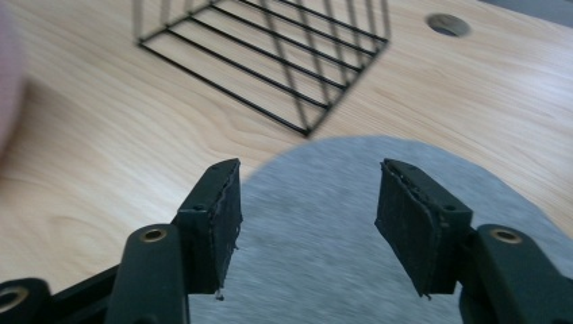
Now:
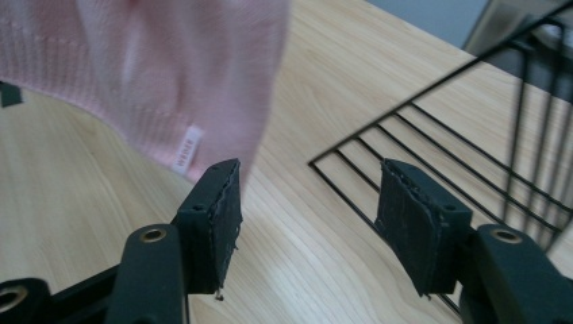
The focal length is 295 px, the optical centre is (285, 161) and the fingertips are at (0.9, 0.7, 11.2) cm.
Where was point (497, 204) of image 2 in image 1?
[332, 48]
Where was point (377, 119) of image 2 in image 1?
[212, 2]
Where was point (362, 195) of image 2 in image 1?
[197, 61]
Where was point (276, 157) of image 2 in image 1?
[91, 41]
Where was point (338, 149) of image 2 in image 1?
[171, 30]
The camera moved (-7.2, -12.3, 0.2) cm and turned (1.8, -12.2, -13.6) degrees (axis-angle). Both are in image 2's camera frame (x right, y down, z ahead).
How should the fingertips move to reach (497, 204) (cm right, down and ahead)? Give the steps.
In image 1: (332, 48)
Lens distortion: small
Without the rotation = (332, 48) rotated by (-1.8, 12.2, 13.6) degrees = (425, 74)
Parallax in y = 74 - 204 = -130 px
Pixels from centre = 74 - 161 = -87 px
Depth = (focal length * move down - pixels from centre * move ahead) / parallax = (295 * (-12.3) - (-87) * 0.2) / (-130) = (-3628.5 - (-17.4)) / (-130) = -3611.1 / (-130) = 27.8 cm
Right of the camera ~ 20.2 cm
Down from the camera ~ 4.1 cm
From the fingertips = (right, down, depth) - fingertips = (20.2, 4.1, 27.8) - (0.9, 0.7, 11.2) = (19.3, 3.4, 16.6) cm
If I closed now, would that point be between the fingertips? no
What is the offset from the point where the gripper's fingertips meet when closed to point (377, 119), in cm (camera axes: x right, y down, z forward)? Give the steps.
In image 1: (212, 2)
Lens distortion: small
Without the rotation = (212, 2) rotated by (-1.8, 12.2, 13.6) degrees = (313, 11)
Parallax in y = 11 - 119 = -108 px
Pixels from centre = 11 - 161 = -150 px
Depth = (focal length * move down - pixels from centre * move ahead) / parallax = (295 * (-12.3) - (-150) * 0.2) / (-108) = (-3628.5 - (-30)) / (-108) = -3598.5 / (-108) = 33.3 cm
Right of the camera = (x - centre x) * depth / focal length = (377 - 285) * 33.3 / 295 = 10.4 cm
Down from the camera = (y - centre y) * depth / focal length = (119 - 161) * 33.3 / 295 = -4.7 cm
From the fingertips = (right, down, depth) - fingertips = (10.4, -4.7, 33.3) - (0.9, 0.7, 11.2) = (9.5, -5.4, 22.1) cm
If I closed now, would that point be between the fingertips? no
